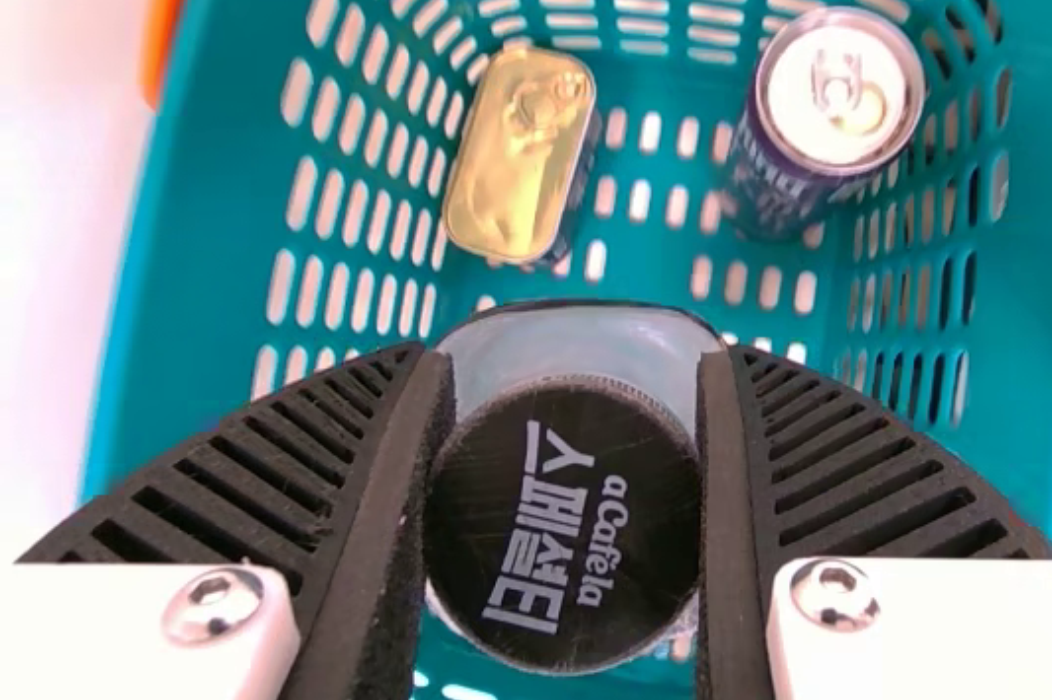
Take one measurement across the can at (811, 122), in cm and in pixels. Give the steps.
Real span ≈ 5.1 cm
Edges: (747, 101), (898, 152)
Span in the image = √((898 - 747)² + (152 - 101)²) = 159 px
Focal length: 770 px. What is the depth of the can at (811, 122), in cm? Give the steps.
Distance from the camera = focal length × real span / span in the image = 770 × 5.1 / 159 = 24.7 cm
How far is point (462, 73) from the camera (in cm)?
36.7
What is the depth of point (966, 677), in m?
0.060
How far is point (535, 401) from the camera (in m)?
0.106
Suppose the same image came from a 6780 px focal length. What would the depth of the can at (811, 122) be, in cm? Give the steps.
Distance from the camera = focal length × real span / span in the image = 6780 × 5.1 / 159 = 217.5 cm
